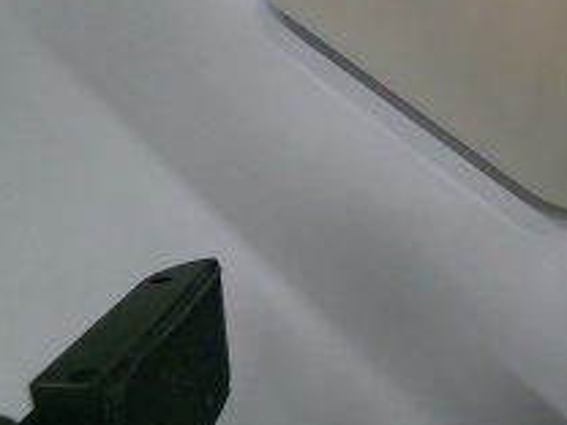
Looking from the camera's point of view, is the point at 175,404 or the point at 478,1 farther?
the point at 478,1

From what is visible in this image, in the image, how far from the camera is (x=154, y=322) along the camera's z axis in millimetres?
75

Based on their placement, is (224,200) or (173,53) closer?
(224,200)

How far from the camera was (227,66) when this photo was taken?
0.565 feet

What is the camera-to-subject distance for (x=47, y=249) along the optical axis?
0.470ft

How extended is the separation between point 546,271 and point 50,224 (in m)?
0.114

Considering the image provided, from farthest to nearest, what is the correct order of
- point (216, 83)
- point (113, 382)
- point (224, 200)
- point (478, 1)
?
point (216, 83) → point (224, 200) → point (478, 1) → point (113, 382)

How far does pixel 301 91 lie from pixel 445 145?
4.2 centimetres

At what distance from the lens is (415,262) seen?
5.25 inches

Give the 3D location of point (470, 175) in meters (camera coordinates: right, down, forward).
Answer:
(0.047, -0.010, 0.146)

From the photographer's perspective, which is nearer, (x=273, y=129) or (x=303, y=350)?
(x=303, y=350)

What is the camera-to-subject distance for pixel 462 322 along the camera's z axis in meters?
0.124

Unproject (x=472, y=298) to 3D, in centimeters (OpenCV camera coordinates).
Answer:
(4.2, 1.9, 12.7)

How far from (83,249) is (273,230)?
0.042 meters

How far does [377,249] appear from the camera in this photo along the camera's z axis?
0.447 ft

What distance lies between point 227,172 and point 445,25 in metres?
0.063

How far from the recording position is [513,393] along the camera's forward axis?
0.114 meters

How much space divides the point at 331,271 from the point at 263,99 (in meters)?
0.055

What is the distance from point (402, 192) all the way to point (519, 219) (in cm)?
3.0

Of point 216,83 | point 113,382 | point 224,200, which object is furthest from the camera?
point 216,83

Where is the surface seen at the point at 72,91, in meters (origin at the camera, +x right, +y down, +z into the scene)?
(-0.053, -0.031, 0.170)

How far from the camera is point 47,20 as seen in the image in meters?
0.186

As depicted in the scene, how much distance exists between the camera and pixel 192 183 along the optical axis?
0.150 m
